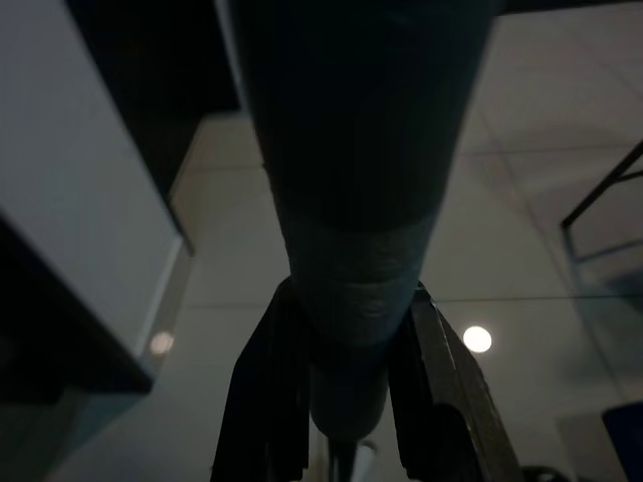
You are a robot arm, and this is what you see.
The depth of the spot at column 551, row 220 is 40 in.
Between the spot at column 588, row 254 and the spot at column 363, row 293, the lens is nearest to the spot at column 363, row 293.
For the spot at column 56, row 262 versus the spot at column 382, row 102, the deeper object is the spot at column 56, row 262.
From the viewpoint of this photo, the spot at column 72, row 459 is 31 in away.
Relative to the camera, the spot at column 379, row 316 sits at a depth of 3 in.
